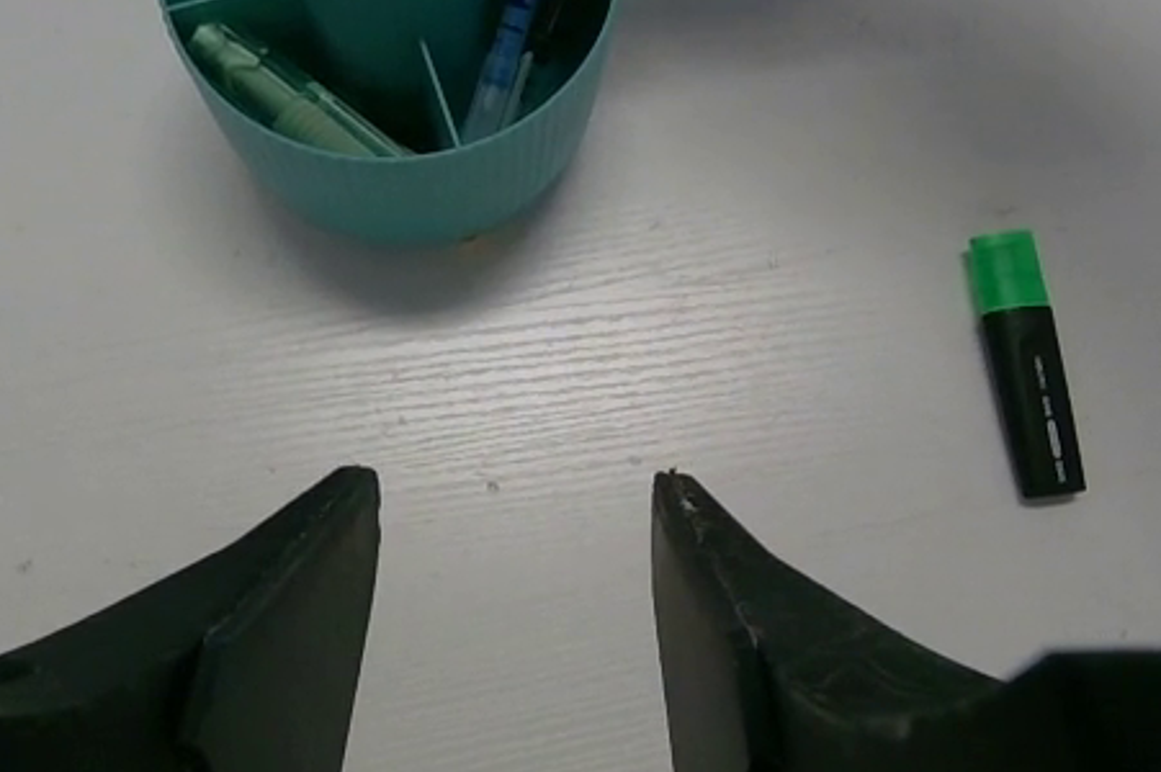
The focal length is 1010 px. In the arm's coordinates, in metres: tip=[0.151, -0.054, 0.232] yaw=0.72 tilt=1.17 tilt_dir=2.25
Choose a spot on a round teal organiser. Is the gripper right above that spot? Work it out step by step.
Round teal organiser: pixel (397, 47)
Spot straight below the gripper: (478, 596)
Gap right in the image ≈ -0.031 m
Gap up in the image ≈ 0.162 m
Image right, in the arm's axes = (cos(yaw), sin(yaw)) = (cos(0.72), sin(0.72)) = (0.752, 0.659)
Image up, in the arm's axes = (-sin(yaw), cos(yaw)) = (-0.659, 0.752)
Move = gap right · image right + gap up · image up = -0.031 · (0.752, 0.659) + 0.162 · (-0.659, 0.752) = (-0.130, 0.101) m
Goal = tip + move = (0.151, -0.054) + (-0.130, 0.101) = (0.021, 0.047) m
Distance to move = √((-0.130)² + 0.101²) = 0.165 m
Lined up (within 0.02 m)? 0.165 ≥ 0.02, so no
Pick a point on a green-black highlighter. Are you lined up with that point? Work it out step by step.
Green-black highlighter: pixel (1005, 263)
Spot straight below the gripper: (478, 596)
Gap right in the image ≈ 0.202 m
Gap up in the image ≈ 0.127 m
Image right, in the arm's axes = (cos(yaw), sin(yaw)) = (cos(0.72), sin(0.72)) = (0.752, 0.659)
Image up, in the arm's axes = (-sin(yaw), cos(yaw)) = (-0.659, 0.752)
Move = gap right · image right + gap up · image up = 0.202 · (0.752, 0.659) + 0.127 · (-0.659, 0.752) = (0.068, 0.229) m
Goal = tip + move = (0.151, -0.054) + (0.068, 0.229) = (0.219, 0.175) m
Distance to move = √(0.068² + 0.229²) = 0.239 m
Lined up (within 0.02 m)? 0.239 ≥ 0.02, so no
